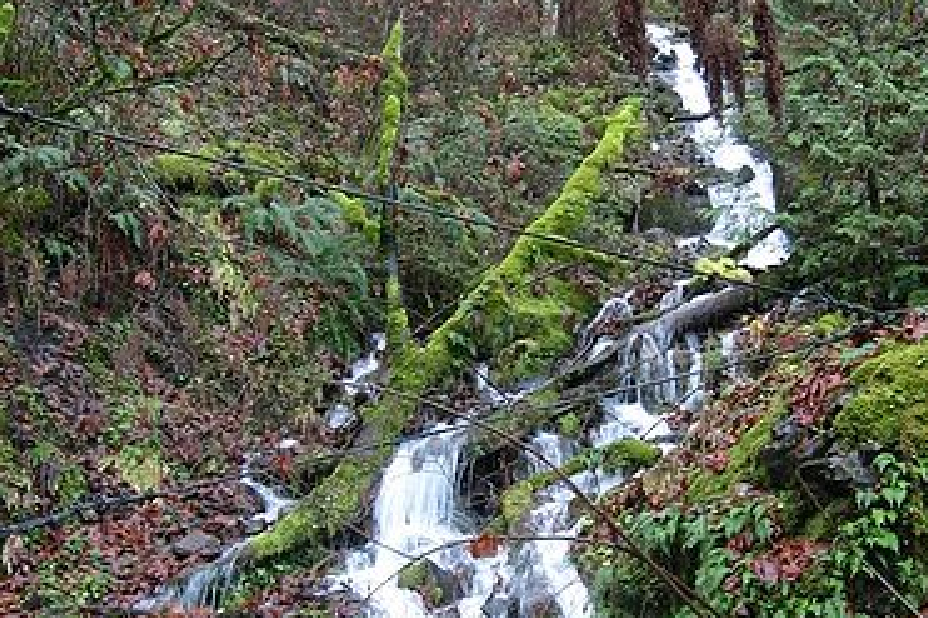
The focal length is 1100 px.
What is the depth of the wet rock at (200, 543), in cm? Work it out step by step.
Edges: (173, 543), (221, 543)
Physical size: about 34.9 cm
Size in pixels = 221 - 173 = 48 px
Distance = focal length * physical size / size in pixels = 1100 * 34.9 / 48 = 799.8 cm
